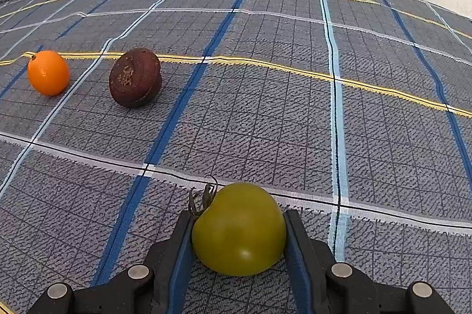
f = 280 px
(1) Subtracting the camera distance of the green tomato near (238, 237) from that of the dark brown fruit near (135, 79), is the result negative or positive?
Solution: positive
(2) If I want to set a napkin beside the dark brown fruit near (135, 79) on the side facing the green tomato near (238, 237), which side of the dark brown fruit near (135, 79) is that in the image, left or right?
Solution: right
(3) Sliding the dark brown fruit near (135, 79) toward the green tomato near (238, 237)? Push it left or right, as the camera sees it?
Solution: right
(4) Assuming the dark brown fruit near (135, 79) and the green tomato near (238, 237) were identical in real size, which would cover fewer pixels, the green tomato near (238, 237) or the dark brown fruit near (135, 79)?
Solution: the dark brown fruit
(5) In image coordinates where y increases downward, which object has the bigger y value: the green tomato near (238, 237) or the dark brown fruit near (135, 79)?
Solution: the green tomato
